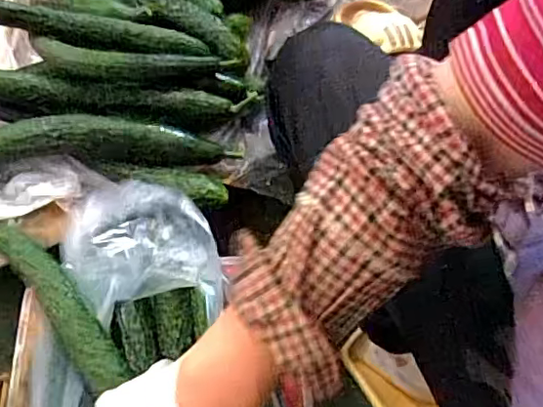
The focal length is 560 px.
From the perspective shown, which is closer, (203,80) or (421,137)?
(421,137)

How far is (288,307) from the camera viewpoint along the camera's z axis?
295 mm

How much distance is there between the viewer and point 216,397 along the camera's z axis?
316mm

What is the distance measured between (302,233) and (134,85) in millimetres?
463

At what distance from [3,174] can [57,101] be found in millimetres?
117

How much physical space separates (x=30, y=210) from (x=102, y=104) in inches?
6.22

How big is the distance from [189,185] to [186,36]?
21.0 cm

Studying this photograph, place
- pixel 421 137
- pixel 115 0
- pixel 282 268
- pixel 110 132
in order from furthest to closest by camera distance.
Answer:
1. pixel 115 0
2. pixel 110 132
3. pixel 282 268
4. pixel 421 137

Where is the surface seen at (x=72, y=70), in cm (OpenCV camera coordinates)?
(-24.4, -16.3, 67.9)

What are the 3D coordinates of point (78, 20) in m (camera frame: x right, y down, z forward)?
(-0.246, -0.234, 0.704)

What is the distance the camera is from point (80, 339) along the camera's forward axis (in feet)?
1.548

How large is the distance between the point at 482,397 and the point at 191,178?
38.8cm

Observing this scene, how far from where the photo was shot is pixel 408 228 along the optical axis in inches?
11.30

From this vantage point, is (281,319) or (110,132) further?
(110,132)

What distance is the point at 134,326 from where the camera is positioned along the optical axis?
52.6 cm

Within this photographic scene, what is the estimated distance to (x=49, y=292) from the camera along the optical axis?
0.492 m

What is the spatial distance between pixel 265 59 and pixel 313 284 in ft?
1.804

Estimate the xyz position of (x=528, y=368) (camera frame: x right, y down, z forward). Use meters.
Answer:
(0.140, 0.090, 0.315)

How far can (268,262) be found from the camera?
12.09 inches

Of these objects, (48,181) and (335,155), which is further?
(48,181)

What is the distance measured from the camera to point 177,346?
0.532 metres

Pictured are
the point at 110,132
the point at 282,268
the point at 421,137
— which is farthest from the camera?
the point at 110,132

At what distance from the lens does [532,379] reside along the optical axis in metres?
0.311
